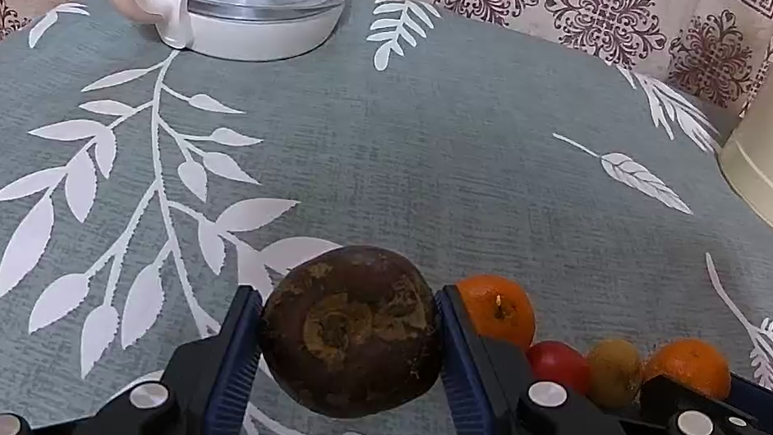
Q: If the camera pans steadily, which direction, right or left, keeps the red fruit @ [552, 360] in view the longest?
A: right
Q: If x were measured leftward from the right edge, which of the red fruit @ [552, 360] and the image centre would have the higher x, the object or the centre?
A: the centre
